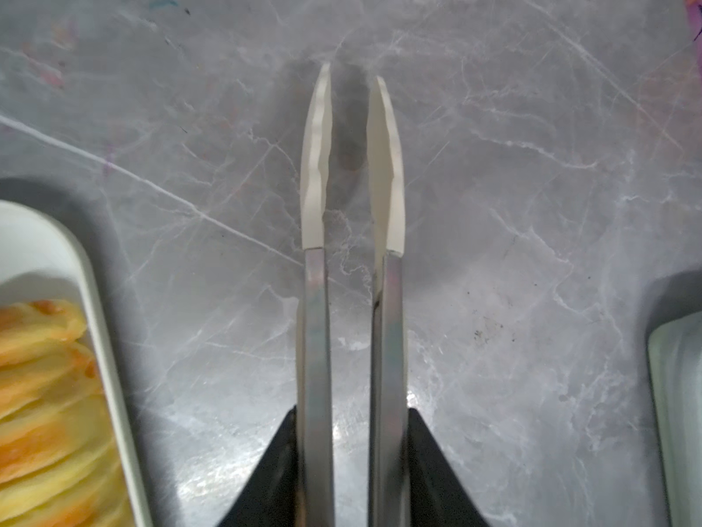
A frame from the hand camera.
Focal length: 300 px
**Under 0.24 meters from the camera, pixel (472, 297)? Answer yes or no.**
yes

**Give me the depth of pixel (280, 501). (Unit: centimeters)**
approx. 6.8 centimeters

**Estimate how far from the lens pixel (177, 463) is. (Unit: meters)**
approx. 0.151 meters

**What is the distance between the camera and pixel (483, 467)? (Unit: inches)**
approx. 6.9 inches

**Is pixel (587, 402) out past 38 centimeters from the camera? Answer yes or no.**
no

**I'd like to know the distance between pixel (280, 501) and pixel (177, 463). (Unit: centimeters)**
approx. 11.7 centimeters

